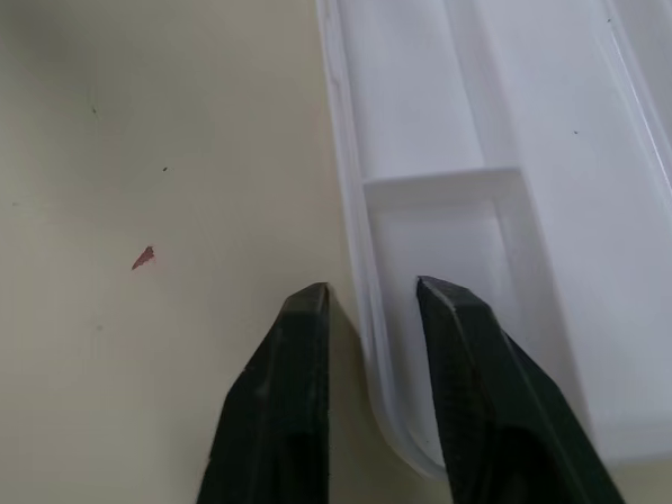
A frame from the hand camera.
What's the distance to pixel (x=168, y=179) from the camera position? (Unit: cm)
It's about 11.1 centimeters away.
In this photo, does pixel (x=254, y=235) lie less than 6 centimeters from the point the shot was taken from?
nope
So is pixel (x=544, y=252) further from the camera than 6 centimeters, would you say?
yep
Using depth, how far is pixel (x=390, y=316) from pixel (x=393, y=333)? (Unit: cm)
Around 0.4 centimeters, point to point.
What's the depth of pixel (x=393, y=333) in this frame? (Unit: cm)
9.5 centimeters from the camera.
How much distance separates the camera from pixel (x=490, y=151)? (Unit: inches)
About 4.4 inches.
